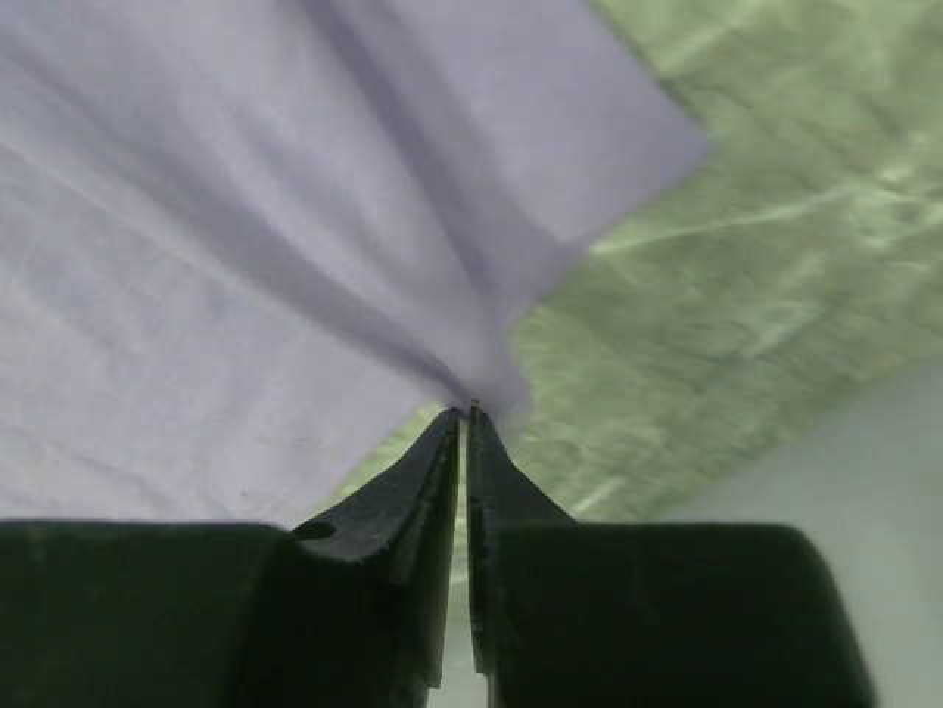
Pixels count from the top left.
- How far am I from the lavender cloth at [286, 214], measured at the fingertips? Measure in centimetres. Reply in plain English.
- The distance from the fingertips to the lavender cloth at [286, 214] is 8.6 centimetres.
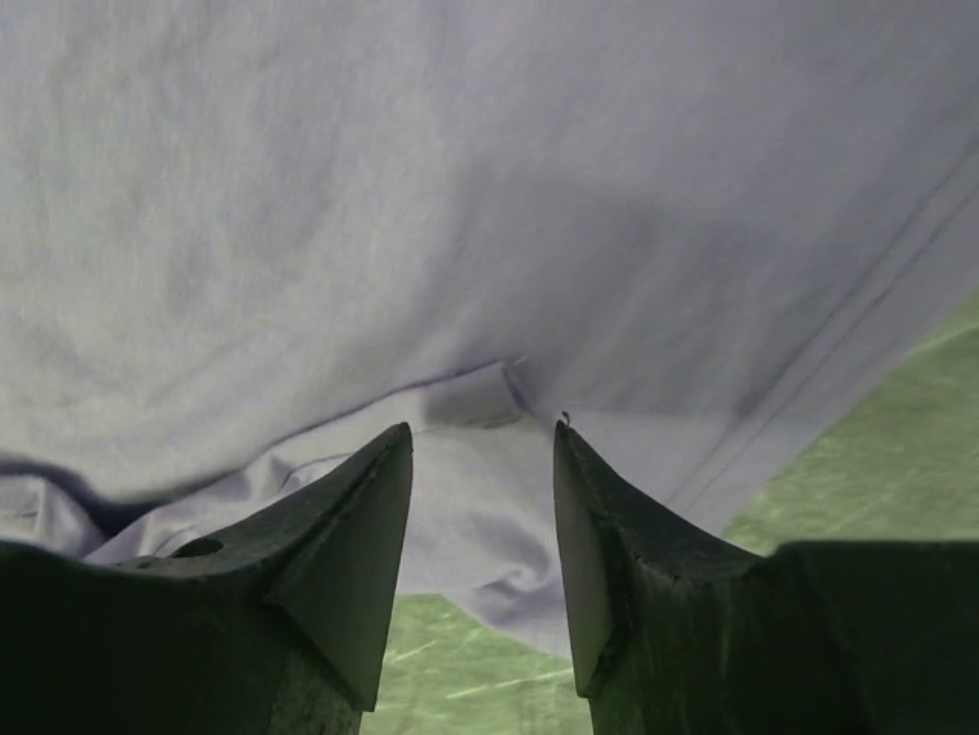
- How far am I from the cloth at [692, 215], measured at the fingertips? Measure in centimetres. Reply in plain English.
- The distance from the fingertips to the cloth at [692, 215] is 7.1 centimetres.
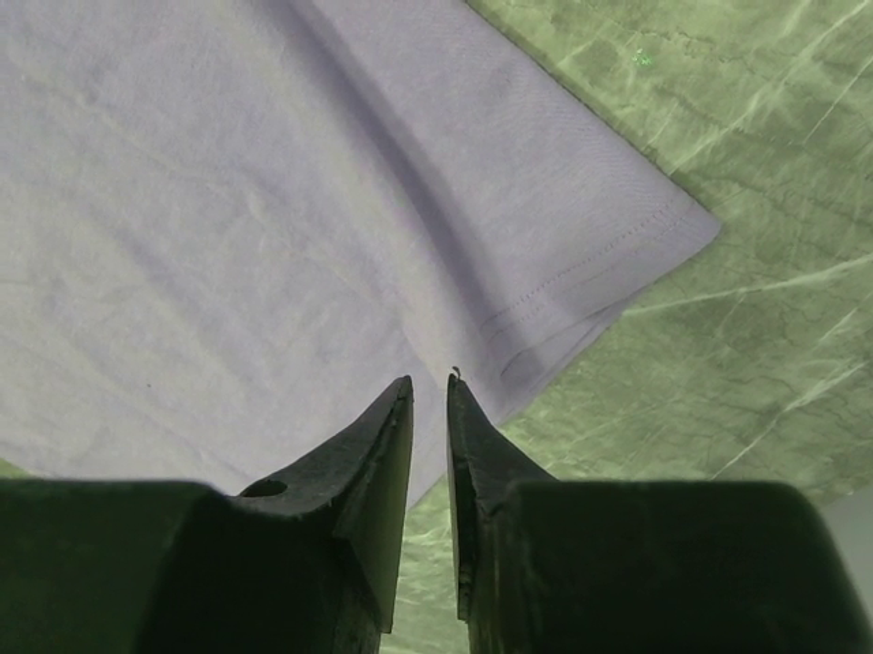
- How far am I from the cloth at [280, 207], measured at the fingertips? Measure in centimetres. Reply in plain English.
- The distance from the fingertips to the cloth at [280, 207] is 10.0 centimetres.
